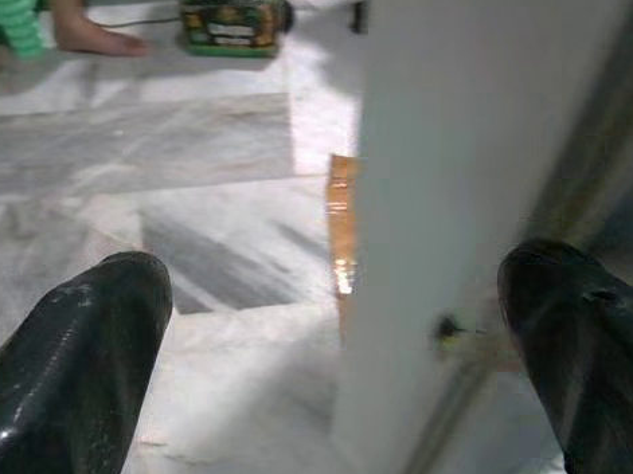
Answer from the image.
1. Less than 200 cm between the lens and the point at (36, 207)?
Yes.
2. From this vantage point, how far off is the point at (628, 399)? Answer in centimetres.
About 6.6 cm from the camera.
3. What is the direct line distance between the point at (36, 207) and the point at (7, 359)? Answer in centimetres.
roughly 111.1 cm
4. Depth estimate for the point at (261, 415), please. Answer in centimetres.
About 78.7 cm.
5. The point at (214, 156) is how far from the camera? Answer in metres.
I'd say 1.139 m.
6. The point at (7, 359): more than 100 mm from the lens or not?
No.
